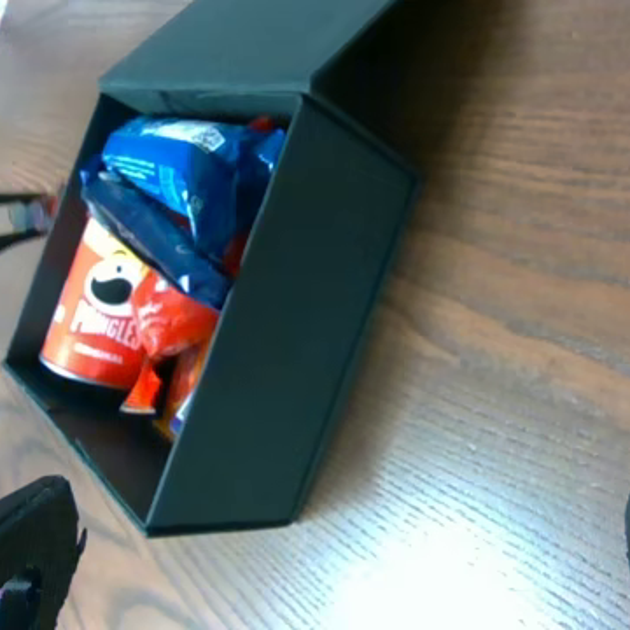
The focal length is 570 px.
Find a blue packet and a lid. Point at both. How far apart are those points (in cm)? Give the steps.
Blue packet: at (128, 212), depth ≈ 26.2 cm
Lid: at (233, 46), depth ≈ 27.4 cm
Offset in the image plane ≈ 9.5 cm
Depth offset = 27.4 − 26.2 = 1.2 cm
Total distance = √(offset in the image plane² + depth offset²) = √(9.5² + 1.2²) = 9.6 cm
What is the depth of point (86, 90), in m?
0.574
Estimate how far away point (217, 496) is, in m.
0.233
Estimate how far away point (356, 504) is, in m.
0.253
